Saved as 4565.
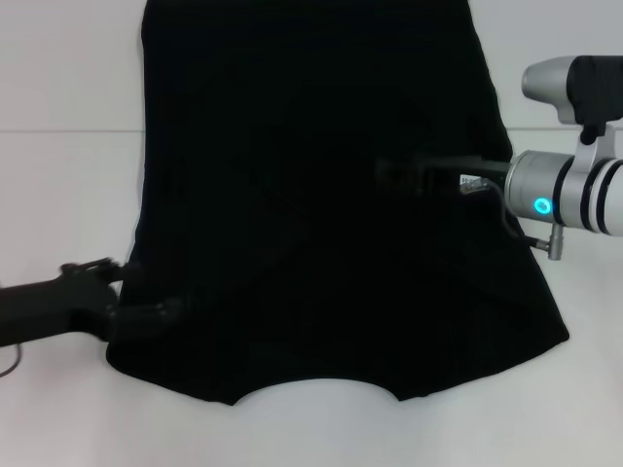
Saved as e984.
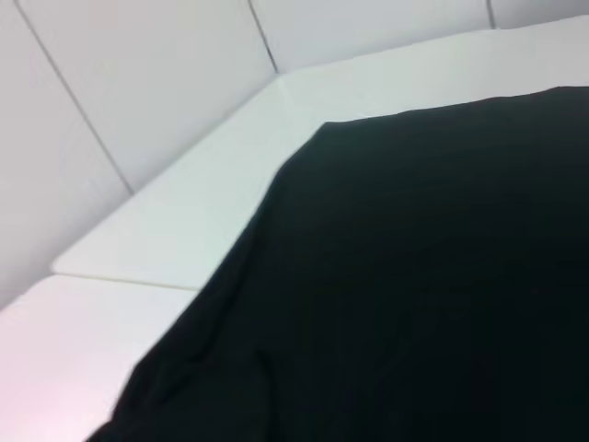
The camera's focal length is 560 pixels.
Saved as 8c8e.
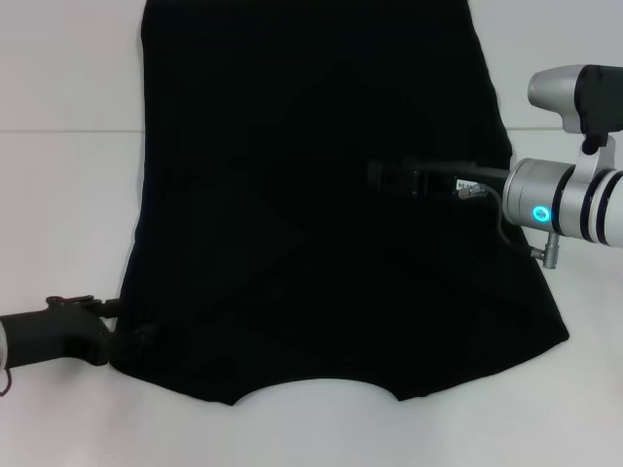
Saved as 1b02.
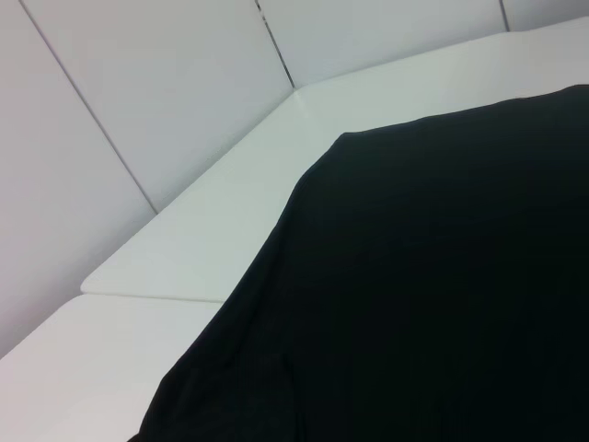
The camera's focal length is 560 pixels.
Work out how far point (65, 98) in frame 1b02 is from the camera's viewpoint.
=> 74.6 centimeters
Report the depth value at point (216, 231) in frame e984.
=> 60.9 centimeters
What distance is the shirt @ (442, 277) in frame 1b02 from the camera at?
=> 41.6 centimeters
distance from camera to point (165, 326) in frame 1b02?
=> 53.8 centimeters
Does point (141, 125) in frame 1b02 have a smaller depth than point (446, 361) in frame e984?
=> No
